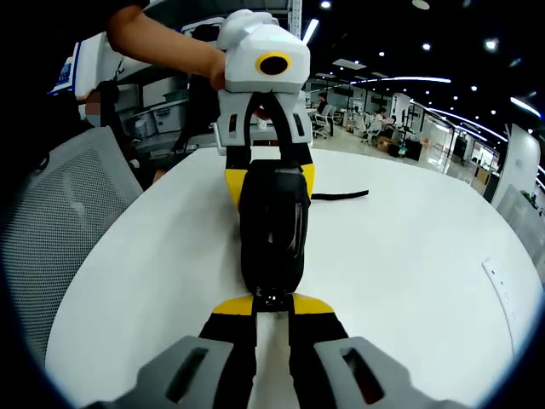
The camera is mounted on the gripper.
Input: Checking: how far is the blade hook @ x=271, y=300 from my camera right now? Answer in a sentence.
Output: I'd say 4 inches.
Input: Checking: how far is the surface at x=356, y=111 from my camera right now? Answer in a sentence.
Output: The camera is 189 inches from the surface at x=356, y=111.
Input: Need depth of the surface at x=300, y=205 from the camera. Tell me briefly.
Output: Roughly 4 inches.
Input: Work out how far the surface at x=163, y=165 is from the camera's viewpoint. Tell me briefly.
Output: 46 inches, roughly.
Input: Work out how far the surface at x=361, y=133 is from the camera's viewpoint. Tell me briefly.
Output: Roughly 168 inches from the viewpoint.
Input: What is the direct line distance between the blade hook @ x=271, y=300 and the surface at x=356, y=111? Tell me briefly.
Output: 250 inches or so.
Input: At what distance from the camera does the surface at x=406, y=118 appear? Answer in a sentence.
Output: The camera is 145 inches from the surface at x=406, y=118.
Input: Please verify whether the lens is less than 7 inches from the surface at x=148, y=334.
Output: yes
